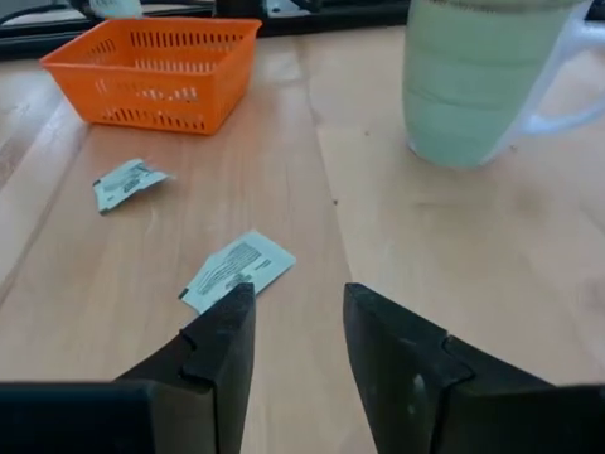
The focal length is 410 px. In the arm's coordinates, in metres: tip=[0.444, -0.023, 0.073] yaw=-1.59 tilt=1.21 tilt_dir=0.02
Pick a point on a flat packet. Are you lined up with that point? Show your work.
Flat packet: at (236, 267)
Spot straight below the gripper: (303, 424)
Offset right in the image ≈ -0.030 m
Offset up in the image ≈ 0.081 m
Image right, in the arm's axes = (cos(yaw), sin(yaw)) = (cos(-1.59), sin(-1.59)) = (-0.019, -1.000)
Image up, in the arm's axes = (-sin(yaw), cos(yaw)) = (1.000, -0.019)
Move = offset right × image right + offset up × image up = -0.030 × (-0.019, -1.000) + 0.081 × (1.000, -0.019) = (0.082, 0.028) m
Target = tip + move = (0.444, -0.023) + (0.082, 0.028) = (0.526, 0.005) m
Length of the move = √(0.082² + 0.028²) = 0.087 m
Lined up (within 0.02 m)? 0.087 ≥ 0.02, so no
